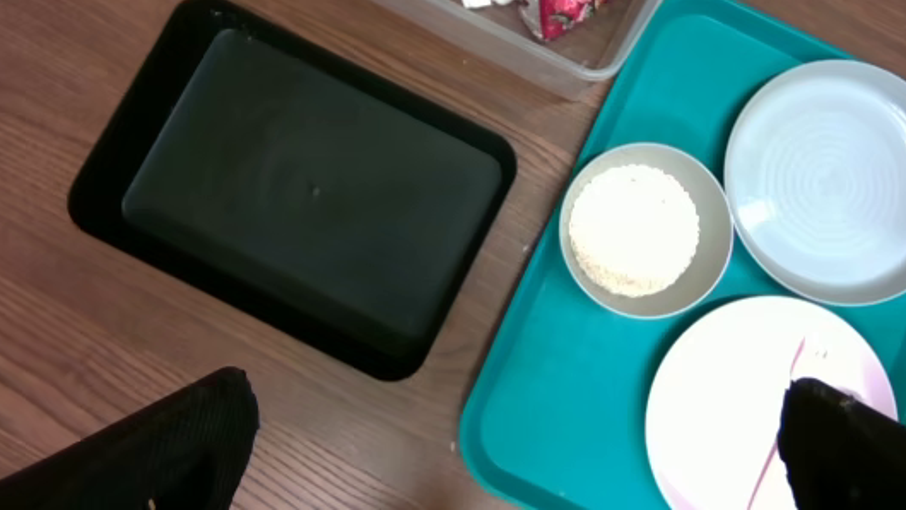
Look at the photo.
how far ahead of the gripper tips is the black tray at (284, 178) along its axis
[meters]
0.313 meters

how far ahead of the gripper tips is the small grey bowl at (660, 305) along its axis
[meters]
0.253 meters

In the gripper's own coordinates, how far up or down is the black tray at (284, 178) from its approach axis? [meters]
0.096 meters down

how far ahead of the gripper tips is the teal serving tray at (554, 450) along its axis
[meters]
0.216 meters

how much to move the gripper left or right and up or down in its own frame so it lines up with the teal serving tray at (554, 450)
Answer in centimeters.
2.6 centimeters to the right, 27.2 centimeters down

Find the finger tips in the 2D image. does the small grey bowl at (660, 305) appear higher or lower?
higher

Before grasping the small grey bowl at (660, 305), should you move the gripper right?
yes

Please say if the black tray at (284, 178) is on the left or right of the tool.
left

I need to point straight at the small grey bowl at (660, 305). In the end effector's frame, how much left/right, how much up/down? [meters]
0.101 meters to the right, 0.168 meters down

